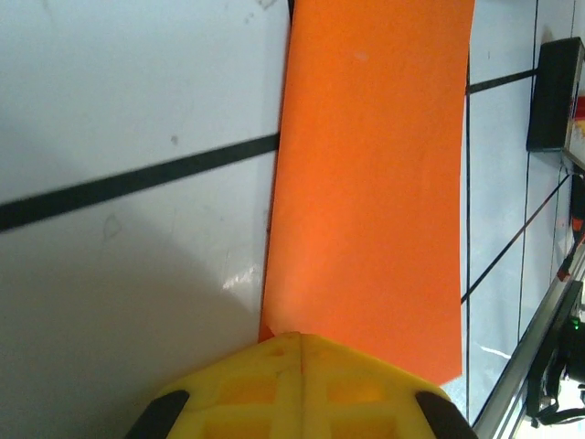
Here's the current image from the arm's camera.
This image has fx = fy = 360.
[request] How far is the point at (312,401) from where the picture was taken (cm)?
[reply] Roughly 6.1 centimetres
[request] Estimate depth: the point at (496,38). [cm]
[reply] Roughly 16.9 centimetres
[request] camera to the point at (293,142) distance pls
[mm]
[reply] Roughly 87 millimetres
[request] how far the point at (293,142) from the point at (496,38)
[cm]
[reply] Roughly 14.3 centimetres
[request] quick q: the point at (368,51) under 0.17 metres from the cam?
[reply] Yes
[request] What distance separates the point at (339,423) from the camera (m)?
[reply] Roughly 0.058 metres
